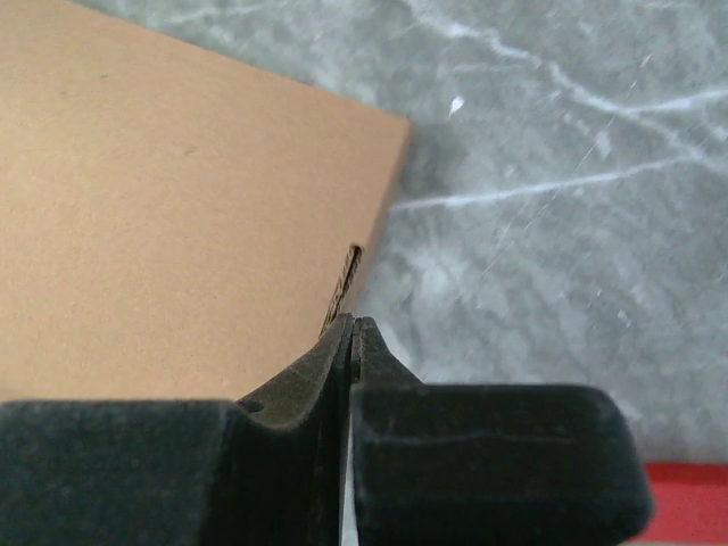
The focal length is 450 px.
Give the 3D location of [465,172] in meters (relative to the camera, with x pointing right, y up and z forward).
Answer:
(0.034, 0.036, 0.164)

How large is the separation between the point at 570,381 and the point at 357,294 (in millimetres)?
92

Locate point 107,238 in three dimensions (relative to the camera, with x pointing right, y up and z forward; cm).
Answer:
(-10.2, 1.2, 17.1)

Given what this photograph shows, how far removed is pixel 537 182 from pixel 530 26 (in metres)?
0.053

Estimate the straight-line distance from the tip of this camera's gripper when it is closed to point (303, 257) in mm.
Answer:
35

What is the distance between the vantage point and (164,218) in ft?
0.552

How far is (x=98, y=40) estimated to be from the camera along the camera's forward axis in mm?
159

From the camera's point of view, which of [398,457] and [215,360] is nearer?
[398,457]

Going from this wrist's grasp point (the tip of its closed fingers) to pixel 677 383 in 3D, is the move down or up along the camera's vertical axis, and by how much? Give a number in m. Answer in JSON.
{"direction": "down", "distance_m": 0.028}

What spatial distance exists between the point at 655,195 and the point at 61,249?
0.225 metres

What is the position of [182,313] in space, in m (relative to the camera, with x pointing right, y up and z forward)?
(-0.074, -0.017, 0.173)

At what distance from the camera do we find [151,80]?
16.1 cm

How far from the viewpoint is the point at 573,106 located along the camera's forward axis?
157 mm

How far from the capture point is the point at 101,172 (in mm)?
167

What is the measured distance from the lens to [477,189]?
16.5 centimetres

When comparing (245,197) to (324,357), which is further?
(245,197)

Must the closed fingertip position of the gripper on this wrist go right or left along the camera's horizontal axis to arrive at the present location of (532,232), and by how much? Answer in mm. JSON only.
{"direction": "right", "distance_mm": 63}

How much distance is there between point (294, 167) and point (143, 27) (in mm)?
73

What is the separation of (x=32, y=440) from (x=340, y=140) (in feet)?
0.458

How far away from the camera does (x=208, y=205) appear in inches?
6.53

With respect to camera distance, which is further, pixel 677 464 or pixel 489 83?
pixel 677 464

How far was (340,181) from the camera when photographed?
0.160 meters

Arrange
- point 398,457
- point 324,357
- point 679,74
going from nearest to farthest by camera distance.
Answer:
point 398,457 → point 324,357 → point 679,74

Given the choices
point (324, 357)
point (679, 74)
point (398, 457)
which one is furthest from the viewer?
point (679, 74)

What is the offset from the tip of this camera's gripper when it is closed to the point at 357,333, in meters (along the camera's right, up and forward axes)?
(-0.001, -0.001, -0.026)

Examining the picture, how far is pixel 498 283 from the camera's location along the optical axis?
0.172 metres

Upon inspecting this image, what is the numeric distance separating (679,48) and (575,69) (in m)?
0.035
